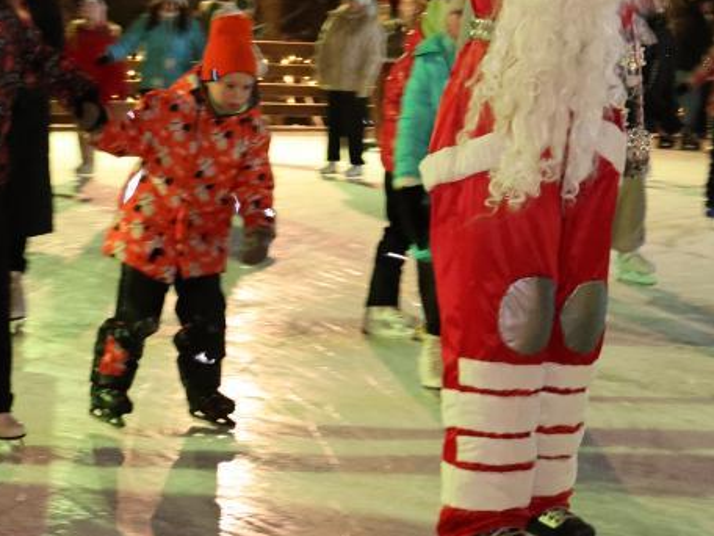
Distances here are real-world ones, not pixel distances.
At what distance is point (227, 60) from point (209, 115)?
21 cm

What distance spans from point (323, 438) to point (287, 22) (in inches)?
1047

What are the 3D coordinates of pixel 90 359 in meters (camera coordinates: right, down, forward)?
(-1.14, 0.39, 7.10)

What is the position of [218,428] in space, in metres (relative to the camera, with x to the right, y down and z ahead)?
(-0.49, 0.57, 5.89)

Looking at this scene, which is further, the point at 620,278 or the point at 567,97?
the point at 620,278

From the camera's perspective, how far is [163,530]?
4708 millimetres

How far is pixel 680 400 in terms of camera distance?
21.9 feet

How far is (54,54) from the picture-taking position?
5.34 meters

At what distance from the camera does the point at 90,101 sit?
5.39 m

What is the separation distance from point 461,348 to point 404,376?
8.80ft

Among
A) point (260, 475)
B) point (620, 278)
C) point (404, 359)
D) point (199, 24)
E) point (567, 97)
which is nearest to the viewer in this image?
point (567, 97)

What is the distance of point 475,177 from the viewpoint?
423 centimetres

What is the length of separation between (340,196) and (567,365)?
9638 mm

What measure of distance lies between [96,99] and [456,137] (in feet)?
5.24

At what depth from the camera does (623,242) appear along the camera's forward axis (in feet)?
30.9

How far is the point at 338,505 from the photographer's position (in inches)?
197

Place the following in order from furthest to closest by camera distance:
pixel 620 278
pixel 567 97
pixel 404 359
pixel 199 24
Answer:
pixel 199 24 → pixel 620 278 → pixel 404 359 → pixel 567 97

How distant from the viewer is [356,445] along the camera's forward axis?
5758 mm

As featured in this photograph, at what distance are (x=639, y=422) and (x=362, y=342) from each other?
1.75 m

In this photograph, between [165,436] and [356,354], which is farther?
[356,354]

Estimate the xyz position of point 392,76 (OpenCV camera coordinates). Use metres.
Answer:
(0.16, -0.90, 7.62)

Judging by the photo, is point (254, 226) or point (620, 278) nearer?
point (254, 226)

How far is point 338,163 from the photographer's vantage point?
57.0ft
